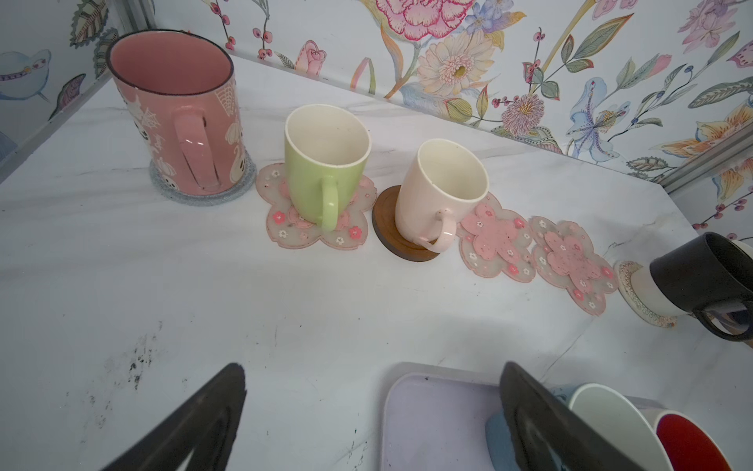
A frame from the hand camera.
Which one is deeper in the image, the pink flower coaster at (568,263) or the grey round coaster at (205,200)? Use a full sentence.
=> In terms of distance to the camera, between the grey round coaster at (205,200) and the pink flower coaster at (568,263) the larger belongs to the pink flower coaster.
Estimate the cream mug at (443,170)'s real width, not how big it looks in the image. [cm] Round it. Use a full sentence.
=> The width of the cream mug at (443,170) is 7 centimetres.
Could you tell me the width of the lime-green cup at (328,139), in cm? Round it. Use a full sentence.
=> For the lime-green cup at (328,139), the width is 7 centimetres.
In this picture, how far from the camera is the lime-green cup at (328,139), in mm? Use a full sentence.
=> The camera is separated from the lime-green cup at (328,139) by 292 millimetres.
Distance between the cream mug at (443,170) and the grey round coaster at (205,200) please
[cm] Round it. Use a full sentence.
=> Between the cream mug at (443,170) and the grey round coaster at (205,200), the distance is 27 centimetres.
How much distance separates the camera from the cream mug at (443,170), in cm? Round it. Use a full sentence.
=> The cream mug at (443,170) has a depth from the camera of 30 centimetres.
